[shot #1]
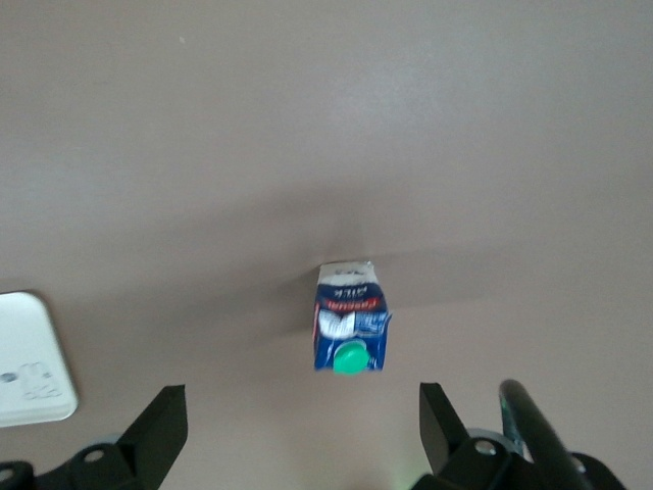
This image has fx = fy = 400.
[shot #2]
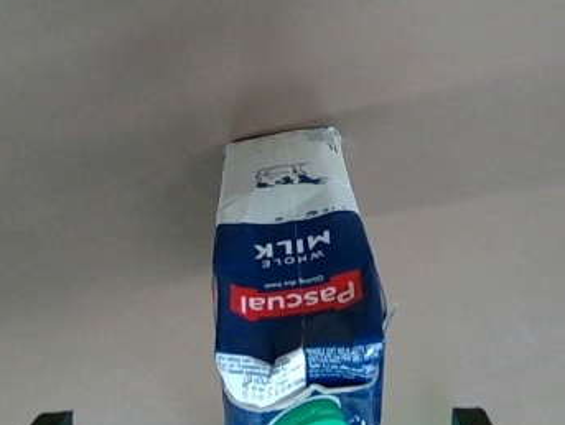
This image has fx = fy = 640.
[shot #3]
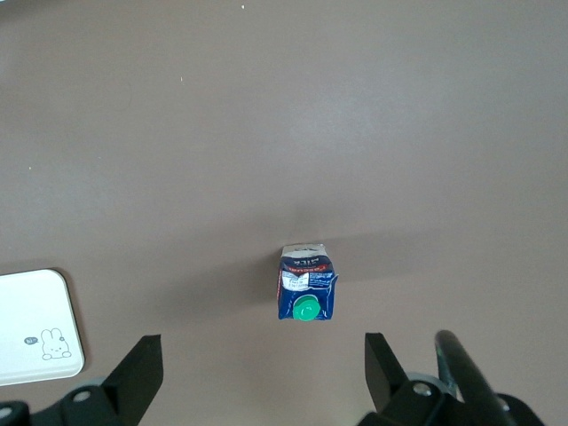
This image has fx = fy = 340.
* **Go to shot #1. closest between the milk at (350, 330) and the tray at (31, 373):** The milk
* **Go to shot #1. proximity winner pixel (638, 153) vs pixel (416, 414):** Pixel (638, 153)
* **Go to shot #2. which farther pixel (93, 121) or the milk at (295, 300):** Pixel (93, 121)
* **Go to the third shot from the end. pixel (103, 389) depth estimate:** 62.9 centimetres
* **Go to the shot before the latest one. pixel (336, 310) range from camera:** 25.2 centimetres
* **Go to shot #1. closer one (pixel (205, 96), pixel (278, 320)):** Pixel (205, 96)
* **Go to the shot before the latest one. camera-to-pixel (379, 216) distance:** 44.5 centimetres
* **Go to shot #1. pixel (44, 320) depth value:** 59.2 centimetres
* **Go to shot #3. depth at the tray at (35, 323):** 66.1 centimetres
